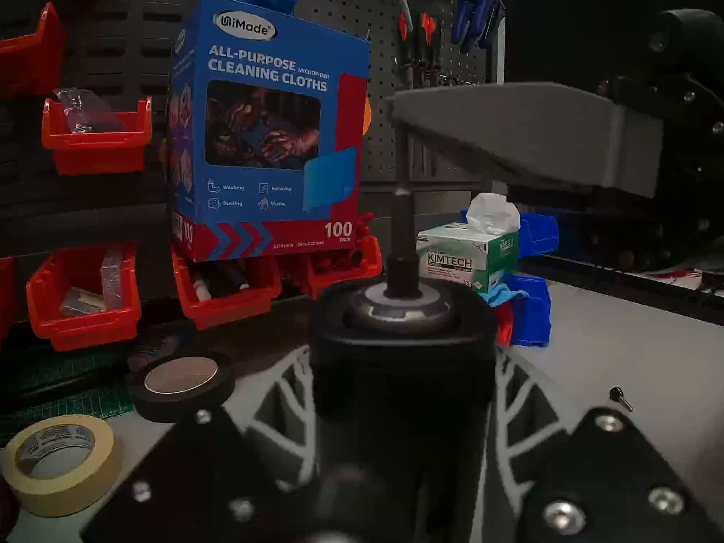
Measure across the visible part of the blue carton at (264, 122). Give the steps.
Physical size: about 23.4 cm
Opposite edges: (255, 255), (273, 10)
Size in the image = sqrt((273 - 255)^2 + (255 - 10)^2) = 246 px
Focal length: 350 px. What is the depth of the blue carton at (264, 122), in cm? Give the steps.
Distance = focal length * physical size / size in the image = 350 * 23.4 / 246 = 33.3 cm
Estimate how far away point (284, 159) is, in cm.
33.8
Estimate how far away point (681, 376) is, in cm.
40.4
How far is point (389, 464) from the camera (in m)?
0.095
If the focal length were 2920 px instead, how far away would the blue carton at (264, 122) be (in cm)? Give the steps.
Distance = focal length * physical size / size in the image = 2920 * 23.4 / 246 = 277.8 cm
